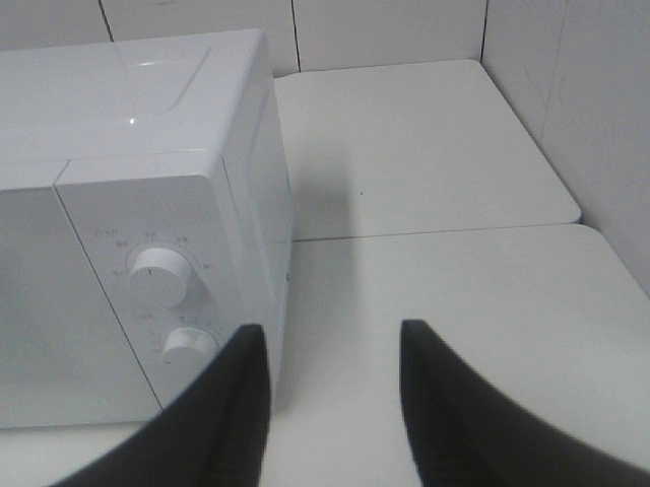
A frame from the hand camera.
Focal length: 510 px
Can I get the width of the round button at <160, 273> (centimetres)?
Roughly 3.4 cm.
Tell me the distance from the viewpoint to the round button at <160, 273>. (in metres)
The camera is 0.311 m from the round button at <160, 273>.
